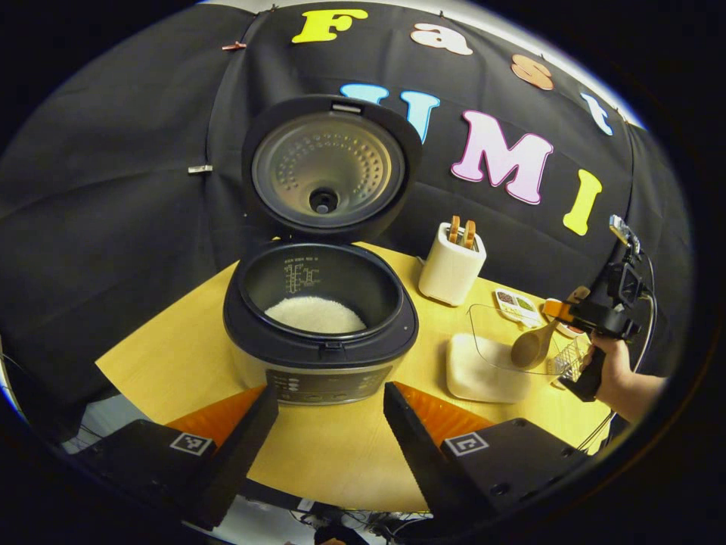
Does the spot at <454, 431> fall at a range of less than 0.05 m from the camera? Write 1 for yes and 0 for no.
0

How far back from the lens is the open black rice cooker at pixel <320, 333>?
0.222 m.

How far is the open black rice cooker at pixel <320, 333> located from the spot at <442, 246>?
0.406 m.

